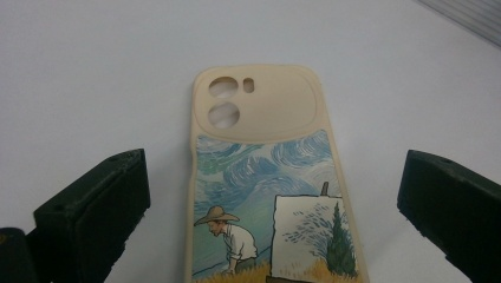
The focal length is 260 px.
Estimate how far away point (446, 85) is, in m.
0.184
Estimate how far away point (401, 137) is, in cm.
16.2
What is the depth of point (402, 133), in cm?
16.3
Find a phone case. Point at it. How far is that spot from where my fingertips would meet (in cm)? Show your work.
Where the fingertips would meet: pixel (272, 158), depth ≈ 11.4 cm
Phone case: pixel (268, 195), depth ≈ 12.9 cm
Forward = object depth - fingertip depth = 12.9 - 11.4 = 1.5 cm
Right of the fingertips ≈ 0.0 cm
Down from the fingertips ≈ 1.9 cm
Straight-line distance = √(forward² + right² + down²) = √(1.5² + 0.0² + 1.9²) = 2.4 cm
